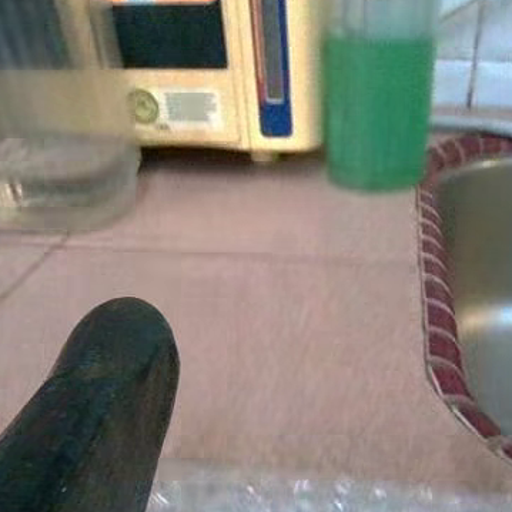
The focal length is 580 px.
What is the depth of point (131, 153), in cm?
32.3
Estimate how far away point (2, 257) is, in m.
0.284
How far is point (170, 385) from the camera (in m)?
0.098
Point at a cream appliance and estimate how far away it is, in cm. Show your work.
Location: (221, 56)
Edges: (126, 68), (320, 68)
Span in pixels = 320 - 126 = 194 px
Actual span ≈ 10.7 cm
Distance from the camera = focal length * actual span / span in pixels = 580 * 10.7 / 194 = 32.0 cm
